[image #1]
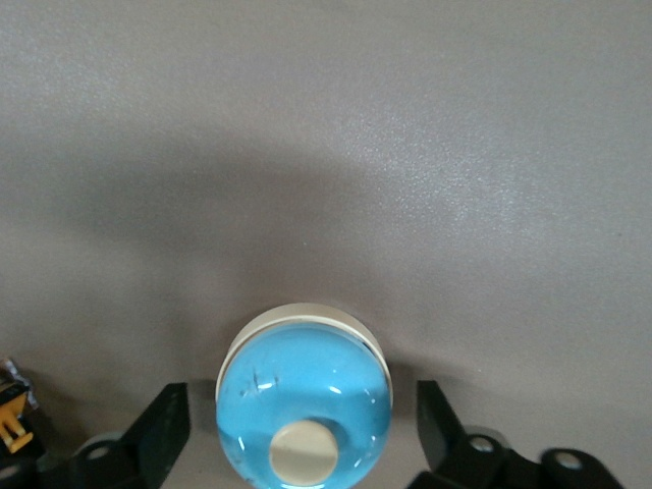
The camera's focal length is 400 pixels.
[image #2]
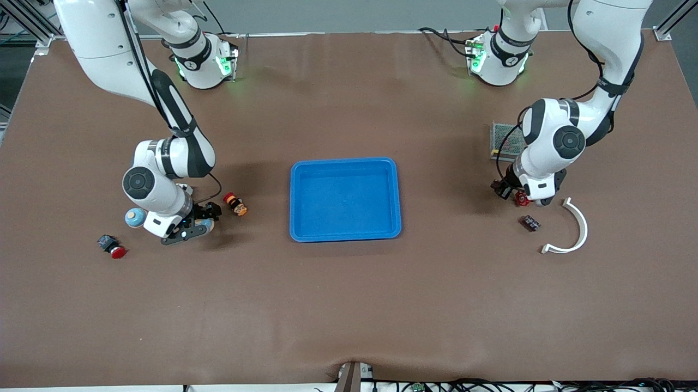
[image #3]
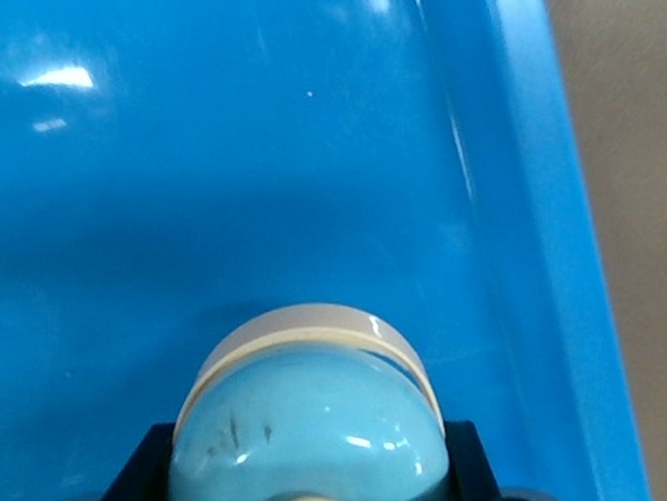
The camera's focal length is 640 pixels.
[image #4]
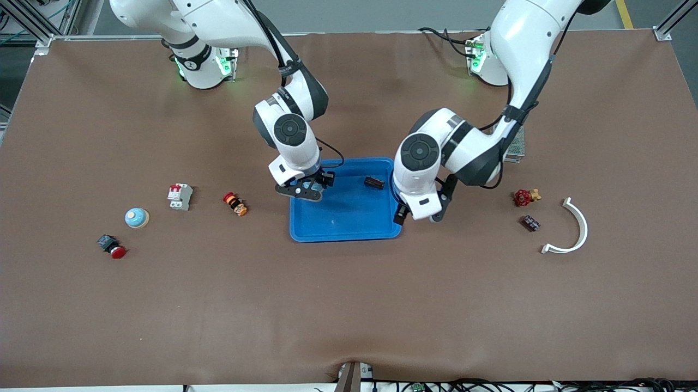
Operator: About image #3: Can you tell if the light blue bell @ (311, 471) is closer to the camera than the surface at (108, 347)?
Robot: yes
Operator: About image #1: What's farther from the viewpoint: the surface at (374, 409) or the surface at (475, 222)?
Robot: the surface at (475, 222)
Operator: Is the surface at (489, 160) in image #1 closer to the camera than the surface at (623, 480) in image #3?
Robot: yes
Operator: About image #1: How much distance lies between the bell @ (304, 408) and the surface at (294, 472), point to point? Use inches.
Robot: roughly 0.7 inches
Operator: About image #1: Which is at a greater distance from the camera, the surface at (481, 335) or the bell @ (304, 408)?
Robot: the surface at (481, 335)
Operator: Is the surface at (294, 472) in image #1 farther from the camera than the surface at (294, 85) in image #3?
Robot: no
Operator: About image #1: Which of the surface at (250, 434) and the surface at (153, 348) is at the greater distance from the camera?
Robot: the surface at (153, 348)
